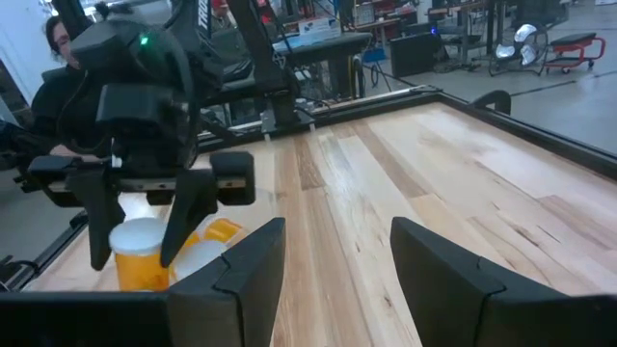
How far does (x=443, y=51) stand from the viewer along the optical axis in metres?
4.031

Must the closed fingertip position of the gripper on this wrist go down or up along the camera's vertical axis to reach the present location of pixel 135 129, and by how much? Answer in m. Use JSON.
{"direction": "up", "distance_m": 0.056}

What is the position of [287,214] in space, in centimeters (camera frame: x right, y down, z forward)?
(-3.1, 5.2, 43.3)

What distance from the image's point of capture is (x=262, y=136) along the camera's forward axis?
2.438 ft

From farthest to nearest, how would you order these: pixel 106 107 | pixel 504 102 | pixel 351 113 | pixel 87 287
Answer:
pixel 351 113
pixel 504 102
pixel 87 287
pixel 106 107

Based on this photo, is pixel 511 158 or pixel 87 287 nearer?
pixel 87 287

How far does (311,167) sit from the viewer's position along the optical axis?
556mm

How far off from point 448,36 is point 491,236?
174.27 inches

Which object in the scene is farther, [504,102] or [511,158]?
[504,102]

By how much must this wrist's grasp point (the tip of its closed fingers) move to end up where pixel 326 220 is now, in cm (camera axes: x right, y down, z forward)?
(1.0, 3.7, 29.5)

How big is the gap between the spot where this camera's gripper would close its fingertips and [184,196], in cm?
18.7

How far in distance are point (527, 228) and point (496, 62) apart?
13.651ft

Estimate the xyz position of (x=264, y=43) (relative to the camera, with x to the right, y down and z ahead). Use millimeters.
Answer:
(-88, -258, 606)

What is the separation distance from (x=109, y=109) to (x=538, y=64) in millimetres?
4472

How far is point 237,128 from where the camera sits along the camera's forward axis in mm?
798

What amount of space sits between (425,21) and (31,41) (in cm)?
468.5

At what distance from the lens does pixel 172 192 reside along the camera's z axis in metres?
0.294

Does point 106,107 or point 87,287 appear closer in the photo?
point 106,107

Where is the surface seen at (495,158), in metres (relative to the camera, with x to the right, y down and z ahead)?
(0.272, -0.027, 0.458)

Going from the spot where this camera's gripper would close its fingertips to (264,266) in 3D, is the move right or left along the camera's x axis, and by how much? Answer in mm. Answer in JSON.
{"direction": "left", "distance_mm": 22}

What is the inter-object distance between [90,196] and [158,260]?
80 millimetres

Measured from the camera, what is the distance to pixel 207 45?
371 millimetres

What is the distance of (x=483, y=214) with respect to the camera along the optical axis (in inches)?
13.88

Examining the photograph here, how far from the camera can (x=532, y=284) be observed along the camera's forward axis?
6.1 cm

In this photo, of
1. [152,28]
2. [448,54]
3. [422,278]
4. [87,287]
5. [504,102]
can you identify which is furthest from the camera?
[448,54]

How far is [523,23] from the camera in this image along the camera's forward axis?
357.3 centimetres

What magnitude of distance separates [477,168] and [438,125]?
0.622ft
